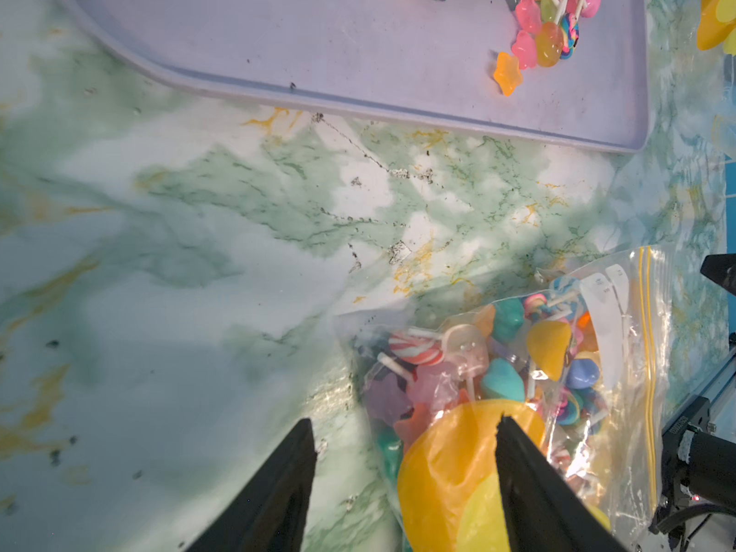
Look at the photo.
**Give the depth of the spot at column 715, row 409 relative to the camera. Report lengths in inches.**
16.3 inches

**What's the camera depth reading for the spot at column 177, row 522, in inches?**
4.7 inches

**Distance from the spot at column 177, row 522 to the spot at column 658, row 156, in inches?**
18.4 inches

